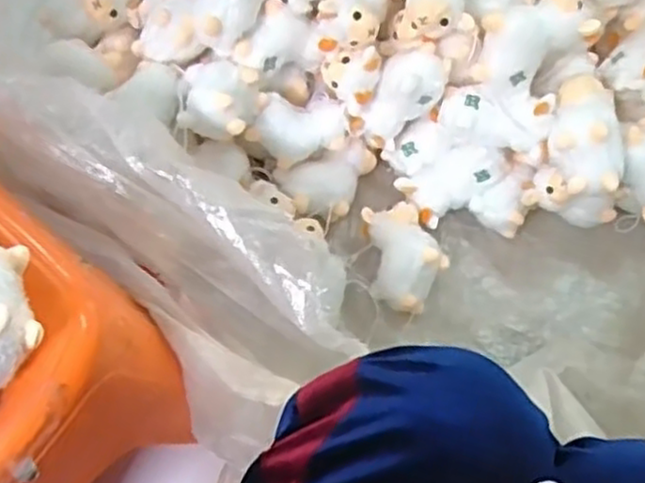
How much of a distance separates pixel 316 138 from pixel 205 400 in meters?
0.33

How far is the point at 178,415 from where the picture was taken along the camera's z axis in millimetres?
611

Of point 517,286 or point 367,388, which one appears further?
point 517,286

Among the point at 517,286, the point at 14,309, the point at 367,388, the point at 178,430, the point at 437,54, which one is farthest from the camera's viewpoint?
the point at 517,286

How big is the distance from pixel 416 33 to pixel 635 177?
271mm

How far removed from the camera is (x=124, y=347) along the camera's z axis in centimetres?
52.1

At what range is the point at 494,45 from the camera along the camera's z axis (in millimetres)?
732

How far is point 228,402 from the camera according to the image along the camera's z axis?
55.1 cm

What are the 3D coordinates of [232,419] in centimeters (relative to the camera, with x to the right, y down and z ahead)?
(-6.7, 13.2, 55.2)

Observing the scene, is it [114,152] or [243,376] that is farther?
[114,152]

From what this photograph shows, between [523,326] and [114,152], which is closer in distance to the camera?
[114,152]

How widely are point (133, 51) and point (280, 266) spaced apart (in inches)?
13.10

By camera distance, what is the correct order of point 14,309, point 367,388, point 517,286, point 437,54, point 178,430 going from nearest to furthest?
point 367,388
point 14,309
point 178,430
point 437,54
point 517,286

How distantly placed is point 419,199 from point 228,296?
0.898 ft

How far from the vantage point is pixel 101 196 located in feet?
2.11

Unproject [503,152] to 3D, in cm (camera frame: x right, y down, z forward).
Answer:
(20.1, -9.9, 81.1)

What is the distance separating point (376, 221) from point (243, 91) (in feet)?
0.66

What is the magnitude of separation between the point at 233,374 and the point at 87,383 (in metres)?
0.11

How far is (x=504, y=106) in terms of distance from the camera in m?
0.75

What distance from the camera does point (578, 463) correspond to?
1.125ft

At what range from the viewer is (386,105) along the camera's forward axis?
2.612 feet

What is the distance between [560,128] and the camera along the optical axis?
2.426 ft

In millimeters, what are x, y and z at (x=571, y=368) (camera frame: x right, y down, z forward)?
(229, 117, 674)
